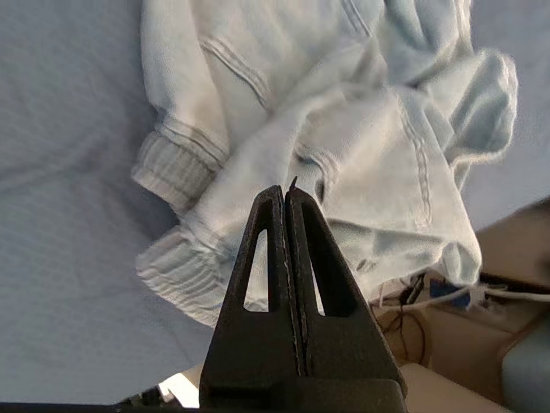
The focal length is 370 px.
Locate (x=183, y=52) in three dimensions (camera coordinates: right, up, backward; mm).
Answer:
(-56, 93, -222)

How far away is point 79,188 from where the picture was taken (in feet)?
0.743

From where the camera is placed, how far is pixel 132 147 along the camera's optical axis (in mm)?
241

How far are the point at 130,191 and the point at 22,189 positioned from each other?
6.3 cm

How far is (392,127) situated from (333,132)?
0.154 ft

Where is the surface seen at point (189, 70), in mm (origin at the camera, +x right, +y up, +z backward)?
(-52, 82, -222)

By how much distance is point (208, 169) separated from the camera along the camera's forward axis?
0.235m

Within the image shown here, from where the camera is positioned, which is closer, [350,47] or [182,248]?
[182,248]

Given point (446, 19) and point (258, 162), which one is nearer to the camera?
point (258, 162)

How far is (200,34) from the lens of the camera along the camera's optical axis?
229 millimetres

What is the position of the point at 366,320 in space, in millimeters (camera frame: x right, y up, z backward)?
(20, -25, -83)

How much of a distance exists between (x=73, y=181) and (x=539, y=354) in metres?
1.118

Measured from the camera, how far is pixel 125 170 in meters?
0.241

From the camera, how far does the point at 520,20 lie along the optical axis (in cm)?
48.0

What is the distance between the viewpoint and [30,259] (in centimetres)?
21.5

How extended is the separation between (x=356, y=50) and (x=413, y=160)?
9.0cm

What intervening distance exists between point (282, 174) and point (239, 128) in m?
0.059

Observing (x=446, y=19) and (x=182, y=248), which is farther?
(x=446, y=19)

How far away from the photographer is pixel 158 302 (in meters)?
0.262

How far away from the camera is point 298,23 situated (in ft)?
0.855

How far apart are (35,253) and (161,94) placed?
123mm
